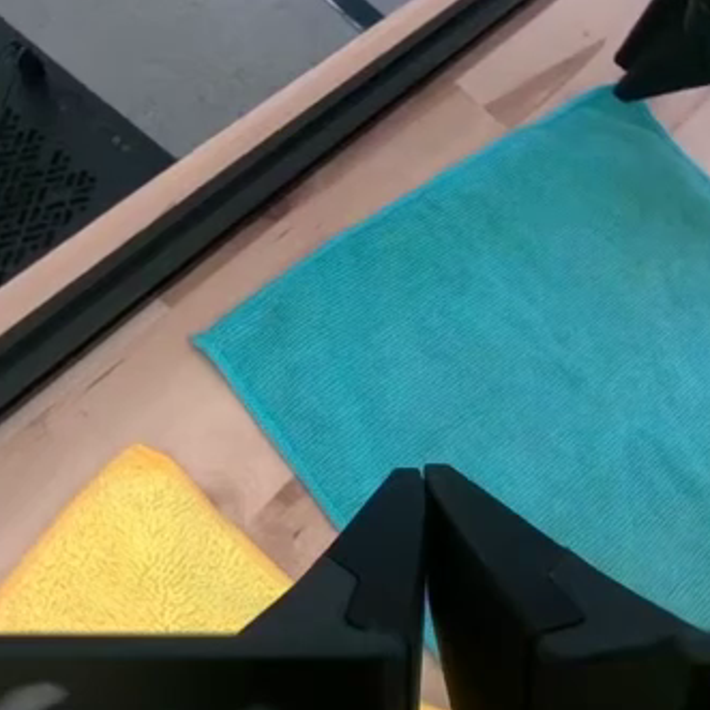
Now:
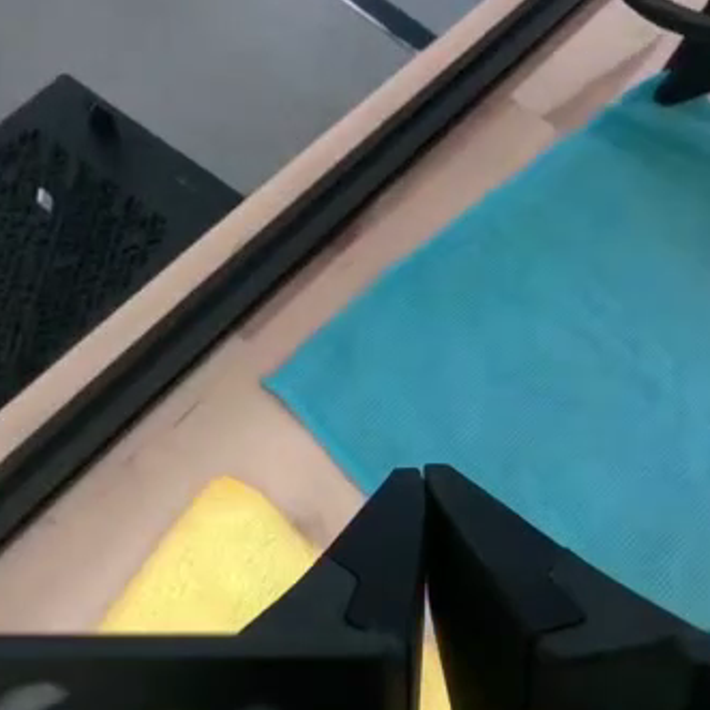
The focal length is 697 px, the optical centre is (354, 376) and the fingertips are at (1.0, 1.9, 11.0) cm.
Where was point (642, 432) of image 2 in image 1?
[563, 421]
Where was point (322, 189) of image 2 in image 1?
[266, 151]
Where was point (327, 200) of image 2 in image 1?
[268, 164]
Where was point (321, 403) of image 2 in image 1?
[251, 368]
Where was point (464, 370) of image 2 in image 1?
[396, 346]
